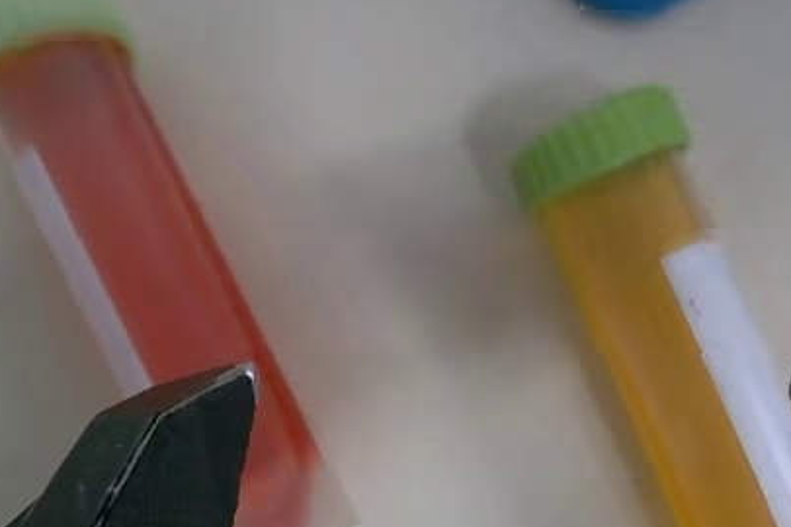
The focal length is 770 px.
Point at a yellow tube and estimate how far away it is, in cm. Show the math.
Location: (692, 438)
Edge pixels: (634, 433), (776, 378)
Size in the image = sqrt((776 - 634)^2 + (433 - 378)^2) = 152 px
Physical size: about 2.8 cm
Depth = focal length * physical size / size in the image = 770 * 2.8 / 152 = 14.2 cm
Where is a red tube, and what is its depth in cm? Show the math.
Location: (143, 324)
Edge pixels: (83, 309), (214, 236)
Size in the image = sqrt((214 - 83)^2 + (309 - 236)^2) = 150 px
Physical size: about 2.9 cm
Depth = focal length * physical size / size in the image = 770 * 2.9 / 150 = 14.9 cm
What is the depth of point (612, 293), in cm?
14.7
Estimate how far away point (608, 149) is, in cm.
14.4
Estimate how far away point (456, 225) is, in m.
0.165
